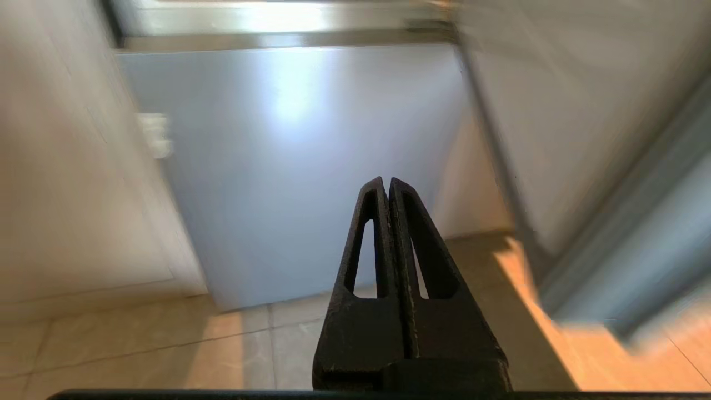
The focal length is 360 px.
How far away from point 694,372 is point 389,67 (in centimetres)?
124.1

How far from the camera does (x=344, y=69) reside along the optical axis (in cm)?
63.2

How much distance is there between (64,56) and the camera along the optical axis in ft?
1.927

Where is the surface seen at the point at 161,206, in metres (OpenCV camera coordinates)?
(-0.455, 0.022, 0.843)

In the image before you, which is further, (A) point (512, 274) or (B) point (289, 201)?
(A) point (512, 274)

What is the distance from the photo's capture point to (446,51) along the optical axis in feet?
2.145

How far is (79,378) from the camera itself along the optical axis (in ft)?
3.041

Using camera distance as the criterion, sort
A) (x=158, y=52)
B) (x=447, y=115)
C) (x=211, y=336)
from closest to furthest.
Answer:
(x=158, y=52), (x=447, y=115), (x=211, y=336)

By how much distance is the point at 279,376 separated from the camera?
3.152 ft

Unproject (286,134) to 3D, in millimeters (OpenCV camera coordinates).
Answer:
(-133, -119, 693)

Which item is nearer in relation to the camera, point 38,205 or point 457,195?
point 38,205

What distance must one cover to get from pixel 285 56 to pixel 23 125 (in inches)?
19.33

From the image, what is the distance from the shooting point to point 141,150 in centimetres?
73.5

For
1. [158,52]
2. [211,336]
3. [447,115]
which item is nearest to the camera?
[158,52]

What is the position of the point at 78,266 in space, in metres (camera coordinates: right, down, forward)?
(-0.702, 0.178, 0.909)

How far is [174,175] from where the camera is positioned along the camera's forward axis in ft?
2.280

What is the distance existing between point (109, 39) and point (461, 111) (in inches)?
25.64

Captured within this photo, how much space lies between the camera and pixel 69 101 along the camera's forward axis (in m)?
0.636

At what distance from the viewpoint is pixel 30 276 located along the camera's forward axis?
0.892 meters

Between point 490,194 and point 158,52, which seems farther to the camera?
point 490,194

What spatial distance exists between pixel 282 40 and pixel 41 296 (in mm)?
949

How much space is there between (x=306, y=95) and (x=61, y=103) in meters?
0.428

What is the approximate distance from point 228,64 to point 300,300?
760mm
